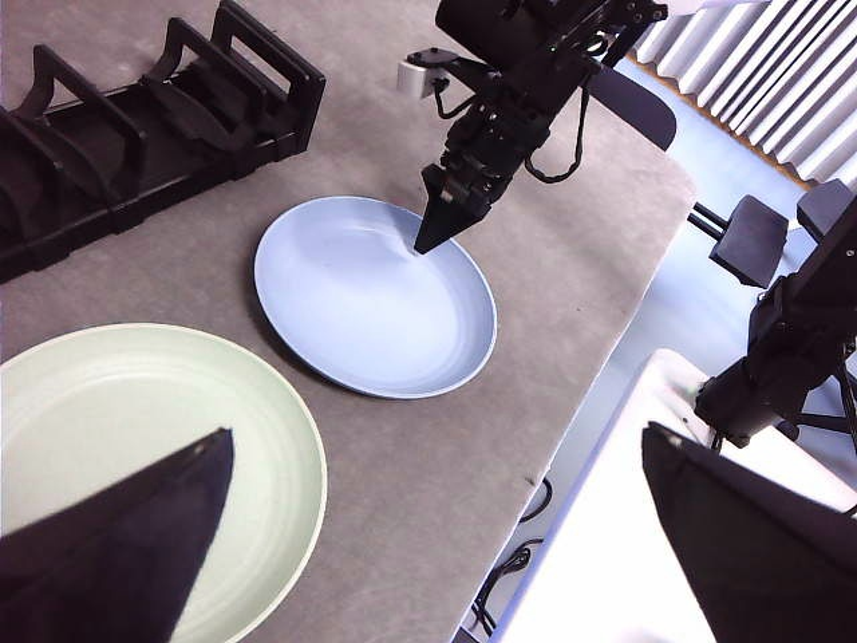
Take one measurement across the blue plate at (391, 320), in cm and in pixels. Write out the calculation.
Actual span ≈ 20.0 cm
Opposite edges: (271, 226), (479, 370)
Apparent span = √((479 − 271)² + (370 − 226)²) = 253 px
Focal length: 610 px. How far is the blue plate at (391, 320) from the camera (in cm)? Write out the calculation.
Depth = focal length × actual span ÷ apparent span = 610 × 20.0 ÷ 253 = 48.2 cm
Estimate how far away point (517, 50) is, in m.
0.413
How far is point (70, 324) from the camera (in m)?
0.390
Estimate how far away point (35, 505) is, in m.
0.320
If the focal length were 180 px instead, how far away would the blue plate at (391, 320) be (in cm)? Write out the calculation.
Depth = focal length × actual span ÷ apparent span = 180 × 20.0 ÷ 253 = 14.2 cm
